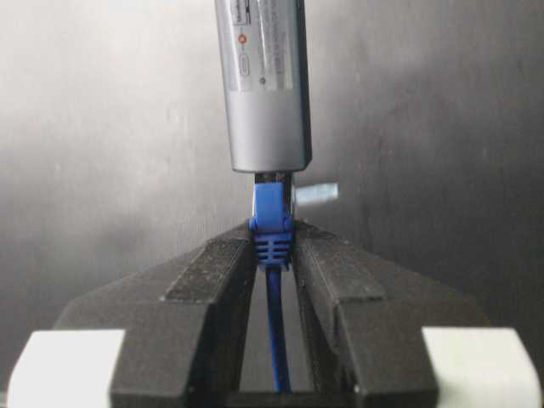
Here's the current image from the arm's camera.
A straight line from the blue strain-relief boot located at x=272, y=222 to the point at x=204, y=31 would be 4 inches long.
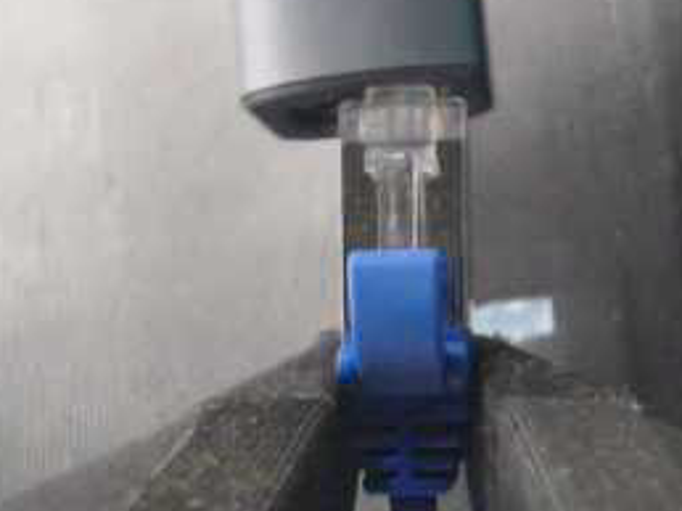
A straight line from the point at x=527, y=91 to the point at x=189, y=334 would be 2 inches long.
